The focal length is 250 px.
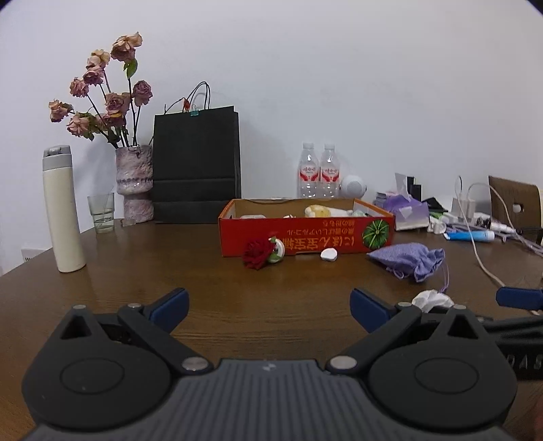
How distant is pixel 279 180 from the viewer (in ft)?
2.605

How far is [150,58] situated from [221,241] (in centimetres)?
75.3

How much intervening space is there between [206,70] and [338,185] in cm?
57.4

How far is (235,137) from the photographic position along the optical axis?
2.146ft

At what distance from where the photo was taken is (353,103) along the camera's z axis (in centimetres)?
72.5

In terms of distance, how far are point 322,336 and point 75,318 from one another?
221 mm

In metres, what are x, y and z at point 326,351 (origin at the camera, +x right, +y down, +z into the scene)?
(0.052, 0.116, 0.212)

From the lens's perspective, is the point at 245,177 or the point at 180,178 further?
the point at 245,177

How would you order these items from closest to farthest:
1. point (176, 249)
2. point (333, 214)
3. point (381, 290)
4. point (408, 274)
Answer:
point (381, 290) → point (408, 274) → point (176, 249) → point (333, 214)

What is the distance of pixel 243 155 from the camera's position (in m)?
0.774

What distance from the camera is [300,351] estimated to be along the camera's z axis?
0.703 ft

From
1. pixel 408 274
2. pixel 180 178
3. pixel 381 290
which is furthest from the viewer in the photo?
pixel 180 178

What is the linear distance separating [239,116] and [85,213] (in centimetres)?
71.7

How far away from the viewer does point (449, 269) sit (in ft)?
1.186

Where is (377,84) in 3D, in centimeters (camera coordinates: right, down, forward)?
(36.2, -48.6, 70.3)

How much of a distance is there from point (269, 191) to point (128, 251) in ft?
1.551

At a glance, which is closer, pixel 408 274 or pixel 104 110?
pixel 408 274

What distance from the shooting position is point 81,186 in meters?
0.794

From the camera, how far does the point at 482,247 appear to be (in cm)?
44.9

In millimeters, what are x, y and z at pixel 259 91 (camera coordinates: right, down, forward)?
(-36, -431, 720)

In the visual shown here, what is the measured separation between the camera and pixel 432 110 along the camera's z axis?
717 millimetres

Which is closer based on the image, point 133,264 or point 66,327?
point 66,327

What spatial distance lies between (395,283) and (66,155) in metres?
0.578
